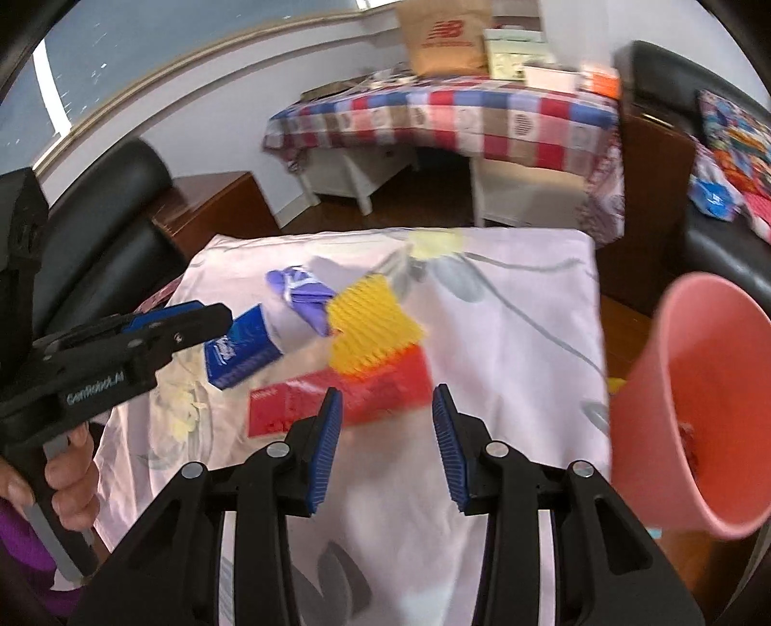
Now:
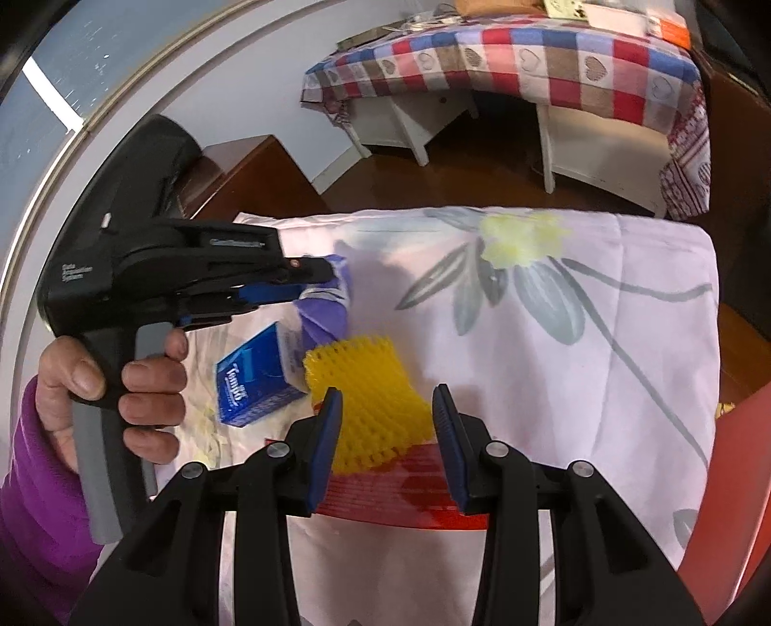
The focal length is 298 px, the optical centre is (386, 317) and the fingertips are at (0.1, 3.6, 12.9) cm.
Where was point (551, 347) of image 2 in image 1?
[459, 304]
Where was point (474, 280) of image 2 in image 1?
[405, 269]
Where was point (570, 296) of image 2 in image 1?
[470, 274]
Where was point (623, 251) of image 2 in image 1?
[510, 245]
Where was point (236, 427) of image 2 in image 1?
[218, 389]
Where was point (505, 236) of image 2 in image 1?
[425, 242]
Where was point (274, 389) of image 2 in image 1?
[258, 347]
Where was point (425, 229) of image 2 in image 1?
[370, 241]
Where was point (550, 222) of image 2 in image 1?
[457, 232]
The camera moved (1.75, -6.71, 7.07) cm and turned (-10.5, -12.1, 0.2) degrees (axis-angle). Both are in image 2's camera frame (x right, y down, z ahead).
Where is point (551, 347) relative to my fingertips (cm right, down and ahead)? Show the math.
Same point in image 1: (459, 304)
Lens distortion: noticeable, but triangulation still works here
With the camera's turn undone = (459, 304) rotated by (10.5, 12.1, -0.2) degrees = (534, 244)
Disparity in y = 244 - 347 = -103 px
Pixels from centre = 244 - 317 = -73 px
Depth = (focal length * move down - pixels from centre * move ahead) / disparity = (298 * (-6.71) - (-73) * 7.07) / (-103) = (-1999.58 - (-516.11)) / (-103) = -1483.47 / (-103) = 14.4 cm
Right of the camera ~ 9.0 cm
Down from the camera ~ 1.6 cm
From the fingertips = (right, down, depth) - fingertips = (9.0, 1.6, 14.4) - (0.1, 3.6, 12.9) = (8.9, -2.0, 1.5) cm
Between the fingers? no
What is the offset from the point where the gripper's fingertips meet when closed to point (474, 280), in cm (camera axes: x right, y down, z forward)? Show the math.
Same point in image 1: (405, 269)
Lens distortion: small
With the camera's turn undone = (405, 269) rotated by (10.5, 12.1, -0.2) degrees = (473, 207)
Disparity in y = 207 - 280 = -73 px
Pixels from centre = 207 - 317 = -110 px
Depth = (focal length * move down - pixels from centre * move ahead) / disparity = (298 * (-6.71) - (-110) * 7.07) / (-73) = (-1999.58 - (-777.7)) / (-73) = -1221.88 / (-73) = 16.7 cm
Right of the camera ~ 5.1 cm
Down from the camera ~ -2.2 cm
From the fingertips = (right, down, depth) - fingertips = (5.1, -2.2, 16.7) - (0.1, 3.6, 12.9) = (5.0, -5.8, 3.8) cm
Between the fingers? no
